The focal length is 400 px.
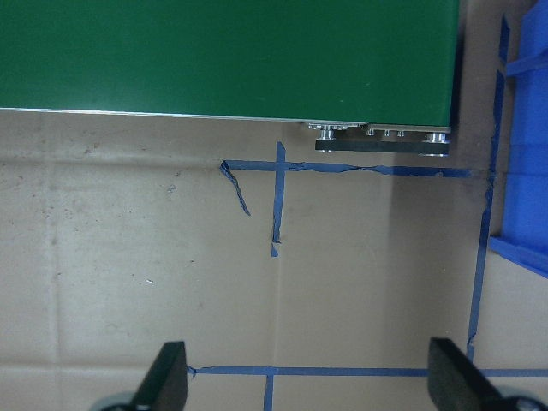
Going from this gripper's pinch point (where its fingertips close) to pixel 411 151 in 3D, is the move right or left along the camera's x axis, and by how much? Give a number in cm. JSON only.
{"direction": "right", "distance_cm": 11.6}

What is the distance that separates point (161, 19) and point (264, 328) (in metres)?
0.337

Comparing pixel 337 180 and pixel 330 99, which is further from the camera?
pixel 337 180

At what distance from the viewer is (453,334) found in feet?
1.550

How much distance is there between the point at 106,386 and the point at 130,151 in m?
0.275

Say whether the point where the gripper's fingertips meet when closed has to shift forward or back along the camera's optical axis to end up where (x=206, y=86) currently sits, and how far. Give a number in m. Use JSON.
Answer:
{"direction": "forward", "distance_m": 0.193}

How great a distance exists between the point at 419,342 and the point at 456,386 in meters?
0.384

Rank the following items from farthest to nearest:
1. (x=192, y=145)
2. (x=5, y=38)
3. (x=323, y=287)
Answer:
1. (x=323, y=287)
2. (x=192, y=145)
3. (x=5, y=38)

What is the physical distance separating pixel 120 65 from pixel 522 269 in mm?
483

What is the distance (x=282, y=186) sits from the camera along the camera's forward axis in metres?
0.440

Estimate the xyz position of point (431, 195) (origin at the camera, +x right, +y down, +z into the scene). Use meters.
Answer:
(0.175, -0.011, 0.448)

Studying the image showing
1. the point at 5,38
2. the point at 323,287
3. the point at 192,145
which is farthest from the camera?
the point at 323,287

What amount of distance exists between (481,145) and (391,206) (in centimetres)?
12.0

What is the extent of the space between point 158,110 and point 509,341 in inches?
18.66

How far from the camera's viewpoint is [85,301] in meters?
0.449

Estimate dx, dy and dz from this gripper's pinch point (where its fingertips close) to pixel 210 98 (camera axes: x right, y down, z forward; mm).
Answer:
(-70, -152, 194)

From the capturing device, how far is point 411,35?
1.170 feet

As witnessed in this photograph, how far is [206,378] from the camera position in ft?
1.534

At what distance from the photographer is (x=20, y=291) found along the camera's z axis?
44.4 centimetres

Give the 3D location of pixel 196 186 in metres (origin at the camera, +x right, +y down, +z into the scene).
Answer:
(-0.087, -0.021, 0.436)

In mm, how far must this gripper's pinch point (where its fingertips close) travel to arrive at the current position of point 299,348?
327

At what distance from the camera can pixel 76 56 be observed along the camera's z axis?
0.346 metres

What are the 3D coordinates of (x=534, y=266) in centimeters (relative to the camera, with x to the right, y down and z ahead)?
(24.8, 5.9, 38.0)

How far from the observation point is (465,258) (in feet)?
1.510

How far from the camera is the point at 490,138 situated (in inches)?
17.39

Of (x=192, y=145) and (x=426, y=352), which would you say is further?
(x=426, y=352)

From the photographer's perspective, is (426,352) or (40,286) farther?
(426,352)
